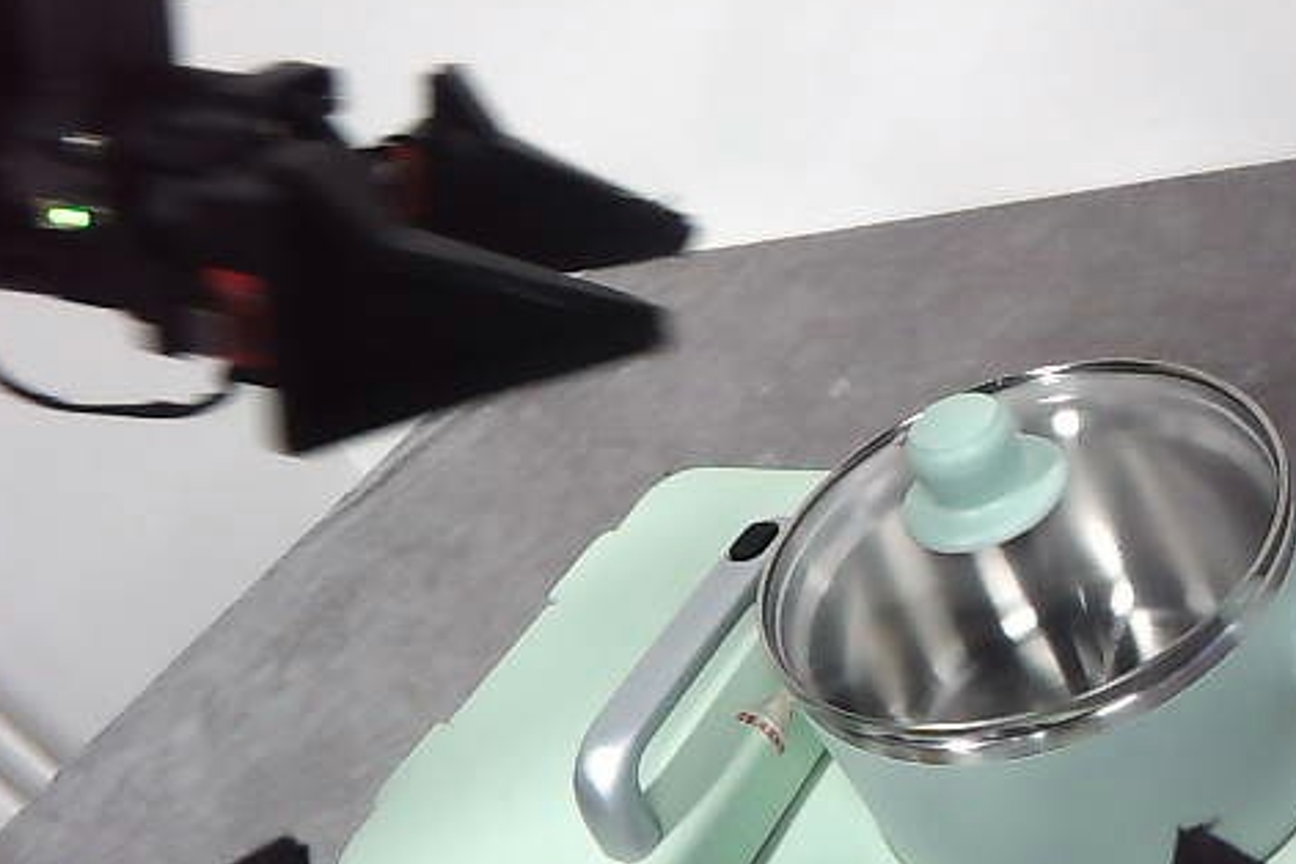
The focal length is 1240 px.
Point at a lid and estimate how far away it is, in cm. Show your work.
Location: (1038, 554)
Endpoints: (774, 659), (1283, 464)
Size in the image = √((1283 − 774)² + (659 − 464)²) = 545 px
Physical size ≈ 15.3 cm
Distance = focal length × physical size / size in the image = 1240 × 15.3 / 545 = 34.8 cm
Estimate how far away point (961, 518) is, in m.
0.346
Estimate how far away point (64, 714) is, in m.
1.502
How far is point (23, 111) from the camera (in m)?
0.275
